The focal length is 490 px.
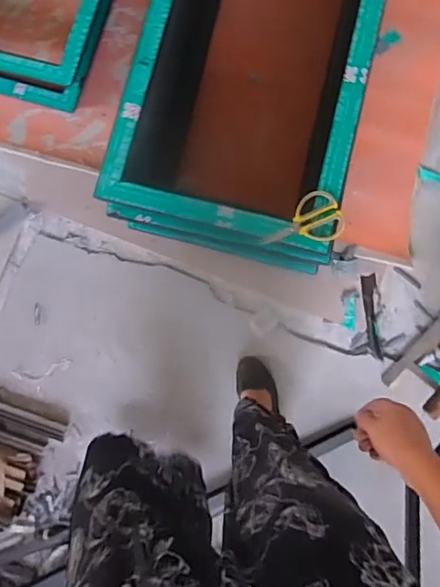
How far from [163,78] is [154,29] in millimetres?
116

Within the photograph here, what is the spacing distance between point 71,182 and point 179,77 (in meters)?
0.475

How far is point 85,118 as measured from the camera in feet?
4.375

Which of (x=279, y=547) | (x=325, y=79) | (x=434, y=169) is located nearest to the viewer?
(x=279, y=547)

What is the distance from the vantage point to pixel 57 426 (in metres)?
1.382

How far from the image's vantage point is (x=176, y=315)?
59.89 inches

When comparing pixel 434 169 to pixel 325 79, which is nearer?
pixel 325 79

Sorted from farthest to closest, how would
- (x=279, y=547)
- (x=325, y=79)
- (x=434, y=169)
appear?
(x=434, y=169)
(x=325, y=79)
(x=279, y=547)

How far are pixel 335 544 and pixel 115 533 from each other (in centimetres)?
26.9

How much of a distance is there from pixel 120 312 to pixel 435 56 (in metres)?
1.149

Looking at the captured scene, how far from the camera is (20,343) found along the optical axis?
1398 millimetres

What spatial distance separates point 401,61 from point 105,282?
3.487 feet

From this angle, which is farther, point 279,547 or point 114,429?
point 114,429

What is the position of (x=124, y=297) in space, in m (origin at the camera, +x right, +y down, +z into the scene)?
(-0.275, 0.003, 1.416)

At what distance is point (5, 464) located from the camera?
1356 millimetres

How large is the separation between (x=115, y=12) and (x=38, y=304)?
903 millimetres

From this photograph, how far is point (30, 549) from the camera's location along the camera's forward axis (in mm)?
1401

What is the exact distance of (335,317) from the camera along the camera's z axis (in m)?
1.370

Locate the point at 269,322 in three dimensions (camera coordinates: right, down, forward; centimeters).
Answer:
(13.1, 6.6, 136.6)

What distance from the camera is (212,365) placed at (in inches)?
60.57

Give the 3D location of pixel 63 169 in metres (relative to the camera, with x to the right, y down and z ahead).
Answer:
(-0.459, -0.365, 1.375)

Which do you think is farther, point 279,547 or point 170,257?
point 170,257

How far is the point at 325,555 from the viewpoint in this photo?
0.512 metres
